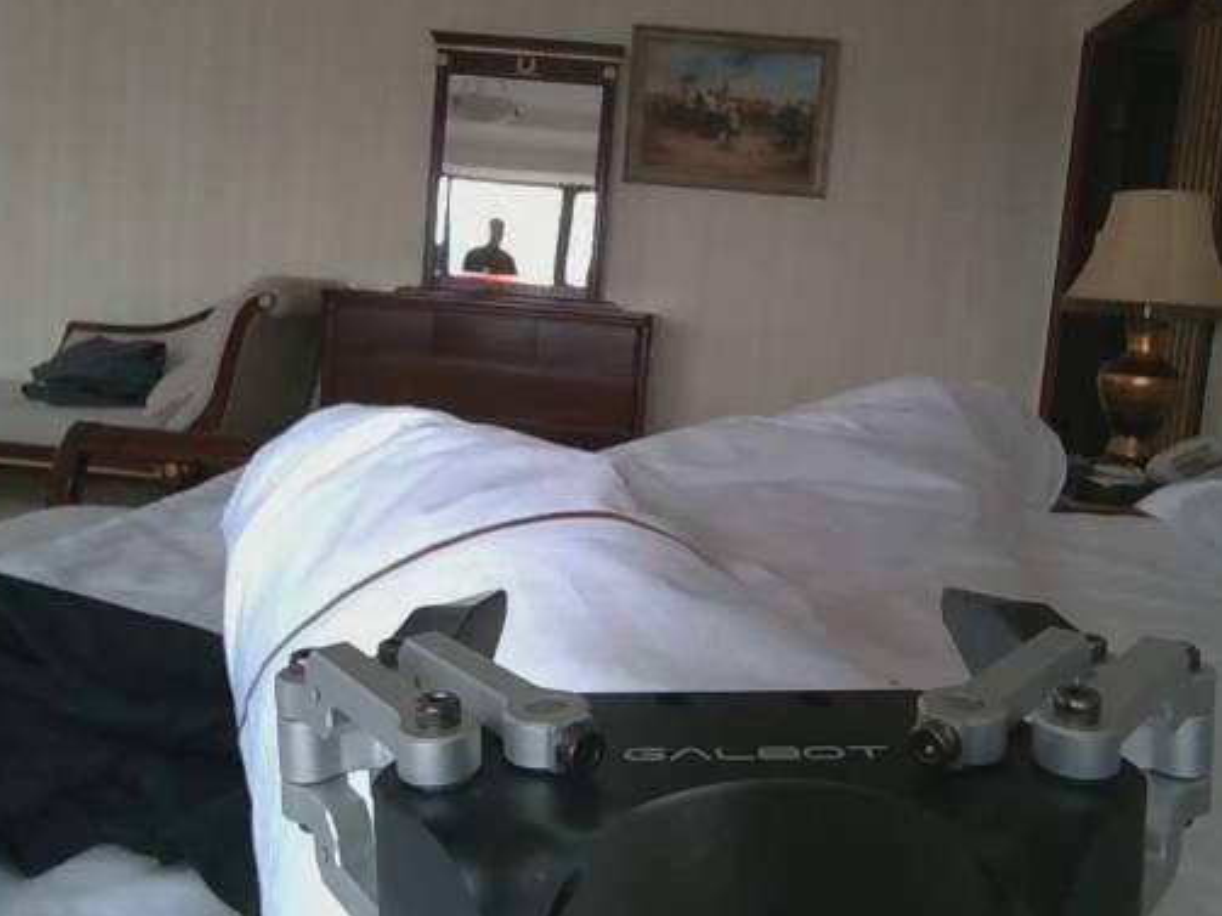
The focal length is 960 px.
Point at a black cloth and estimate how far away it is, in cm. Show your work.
Pixel: (83, 730)
Endpoints: (50, 868), (113, 606)
Apparent span = √((113 − 50)² + (868 − 606)²) = 269 px
Actual span ≈ 14.6 cm
Distance = focal length × actual span / apparent span = 960 × 14.6 / 269 = 52.1 cm
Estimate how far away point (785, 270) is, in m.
3.763
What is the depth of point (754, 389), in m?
3.807
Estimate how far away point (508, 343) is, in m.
3.315
